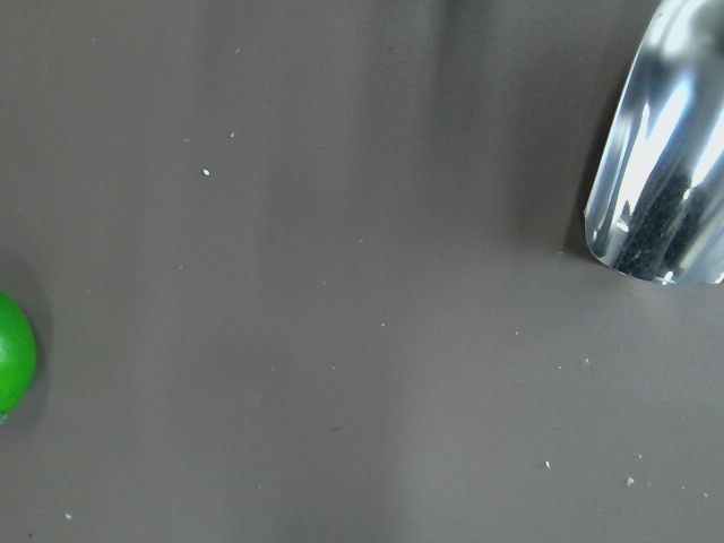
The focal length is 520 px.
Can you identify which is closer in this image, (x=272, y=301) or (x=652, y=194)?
(x=652, y=194)

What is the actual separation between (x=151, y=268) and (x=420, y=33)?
0.601 feet

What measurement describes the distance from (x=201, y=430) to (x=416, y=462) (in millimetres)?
114

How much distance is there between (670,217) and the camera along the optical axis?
236 millimetres

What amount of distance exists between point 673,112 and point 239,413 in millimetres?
251

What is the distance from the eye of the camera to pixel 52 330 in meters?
0.281

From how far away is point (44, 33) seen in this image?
0.904ft

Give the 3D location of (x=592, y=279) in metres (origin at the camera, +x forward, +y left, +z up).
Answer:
(0.257, -0.112, -0.005)

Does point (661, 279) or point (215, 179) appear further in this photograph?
point (215, 179)

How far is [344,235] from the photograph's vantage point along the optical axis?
0.266 meters

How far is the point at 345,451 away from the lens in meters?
0.270

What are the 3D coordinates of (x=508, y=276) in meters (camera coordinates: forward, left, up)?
(0.260, -0.072, -0.003)

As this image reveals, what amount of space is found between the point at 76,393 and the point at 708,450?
326 mm

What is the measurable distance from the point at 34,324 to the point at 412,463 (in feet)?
0.705

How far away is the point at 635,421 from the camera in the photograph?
0.258m

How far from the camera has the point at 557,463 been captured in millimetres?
261

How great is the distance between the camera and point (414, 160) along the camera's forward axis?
0.860 feet

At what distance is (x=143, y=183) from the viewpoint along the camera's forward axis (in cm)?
27.4

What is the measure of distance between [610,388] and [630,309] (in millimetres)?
40

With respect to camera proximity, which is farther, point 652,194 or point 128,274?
point 128,274

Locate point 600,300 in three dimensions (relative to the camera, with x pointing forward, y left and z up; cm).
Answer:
(25.7, -11.6, -1.5)
